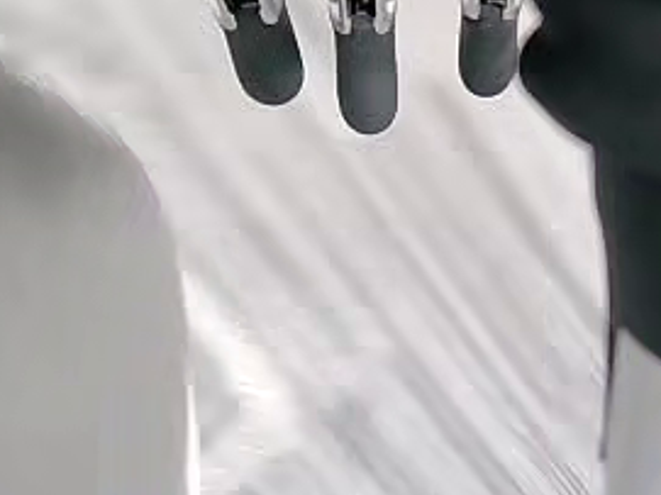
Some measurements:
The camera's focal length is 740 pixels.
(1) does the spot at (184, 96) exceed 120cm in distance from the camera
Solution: no
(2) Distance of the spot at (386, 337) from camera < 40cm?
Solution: no
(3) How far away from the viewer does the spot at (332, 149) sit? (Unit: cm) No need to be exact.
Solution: The camera is 58cm from the spot at (332, 149).
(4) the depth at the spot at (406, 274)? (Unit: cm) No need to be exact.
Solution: Somewhere near 59cm.
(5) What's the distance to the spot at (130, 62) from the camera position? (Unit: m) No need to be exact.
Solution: 0.53m, roughly.
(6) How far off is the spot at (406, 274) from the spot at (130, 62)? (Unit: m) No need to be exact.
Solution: My estimate is 0.26m.
